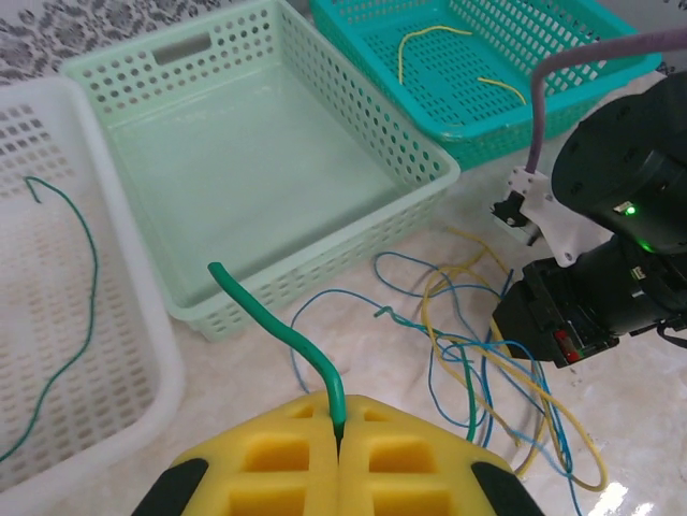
Which of these is closer to the viewer: the spot at pixel (x=222, y=163) or the spot at pixel (x=68, y=288)?
Closer: the spot at pixel (x=68, y=288)

Please give distance of the spot at pixel (x=222, y=163) from the spot at pixel (x=66, y=175). Answer in metres.
~0.157m

Does the pale green basket located at (x=258, y=161) fall at a range of less than 1m from the camera? Answer yes or no.
yes

Which of the spot at pixel (x=66, y=175) and the spot at pixel (x=497, y=399) is at the front, depth-wise?
It looks like the spot at pixel (x=497, y=399) is nearer.

The pale green basket located at (x=258, y=161) to the spot at pixel (x=452, y=112), how far? Answer in metres.
It's about 0.238m.

dist the spot at pixel (x=674, y=356) to the spot at pixel (x=471, y=395)? Answer in metres.
Looks like 0.182m.

Which sits closer to the camera, the spot at pixel (x=452, y=112) or the spot at pixel (x=674, y=356), in this frame?
The spot at pixel (x=674, y=356) is nearer the lens.

Checking: how far is the spot at pixel (x=471, y=395) from my camera right now? Answer in metres.
Approximately 0.329m.

